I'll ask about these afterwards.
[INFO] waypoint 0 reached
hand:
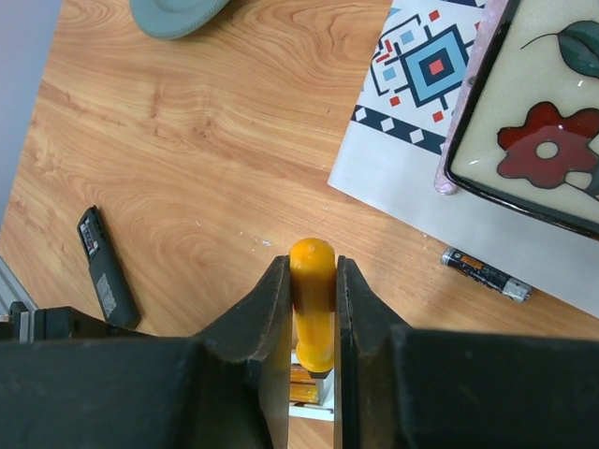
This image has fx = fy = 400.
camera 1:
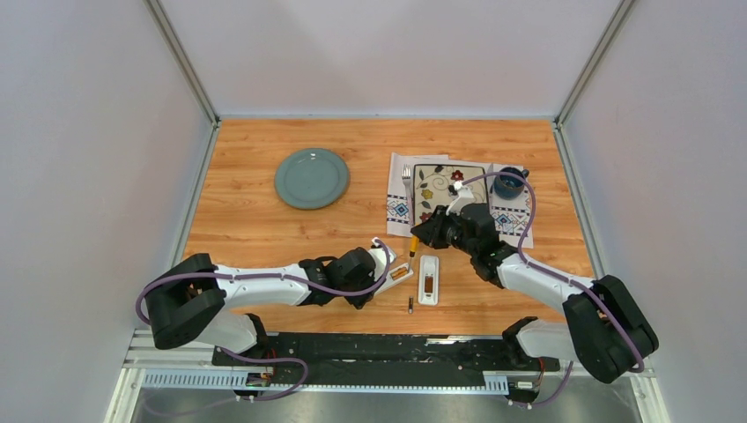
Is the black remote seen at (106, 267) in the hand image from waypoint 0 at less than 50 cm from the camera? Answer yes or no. yes
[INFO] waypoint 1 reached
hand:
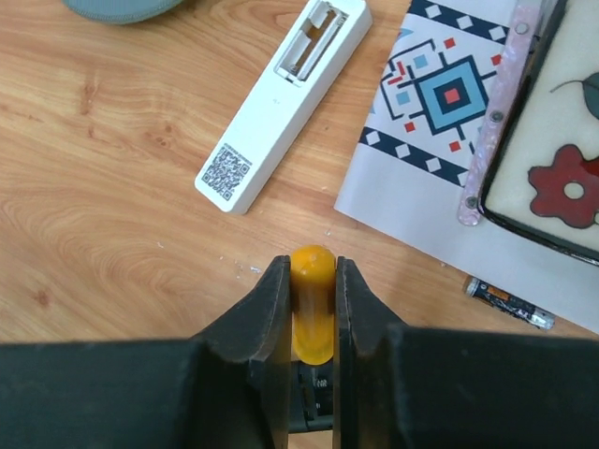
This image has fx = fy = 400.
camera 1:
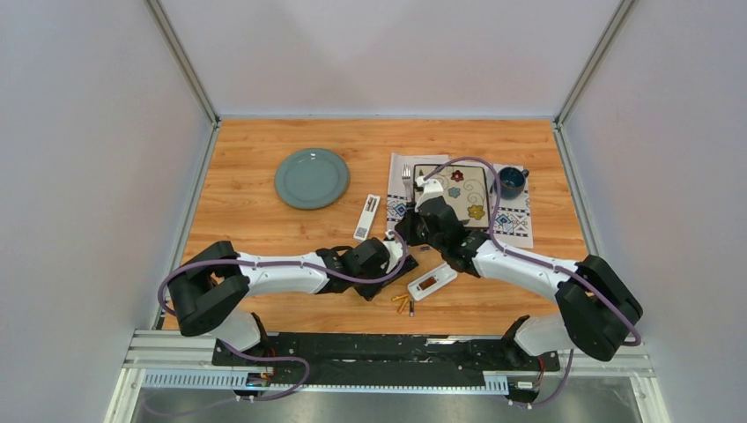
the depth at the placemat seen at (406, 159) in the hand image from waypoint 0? It's about 22.1 cm away.
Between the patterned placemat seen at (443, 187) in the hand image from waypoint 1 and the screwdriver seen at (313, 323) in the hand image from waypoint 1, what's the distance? About 12.2 cm apart.
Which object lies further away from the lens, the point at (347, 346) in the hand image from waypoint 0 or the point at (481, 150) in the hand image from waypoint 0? The point at (481, 150) in the hand image from waypoint 0, by depth.
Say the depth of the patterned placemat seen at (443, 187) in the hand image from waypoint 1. Its depth is about 21.6 cm.
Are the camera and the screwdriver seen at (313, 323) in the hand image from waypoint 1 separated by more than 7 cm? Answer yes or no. yes
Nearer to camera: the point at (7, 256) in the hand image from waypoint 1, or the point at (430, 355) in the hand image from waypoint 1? The point at (430, 355) in the hand image from waypoint 1 sits closer.
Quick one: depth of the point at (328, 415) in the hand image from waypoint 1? Looks like 22.5 cm.
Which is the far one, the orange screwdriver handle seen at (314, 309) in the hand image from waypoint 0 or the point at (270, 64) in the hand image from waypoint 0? The point at (270, 64) in the hand image from waypoint 0 sits farther back.
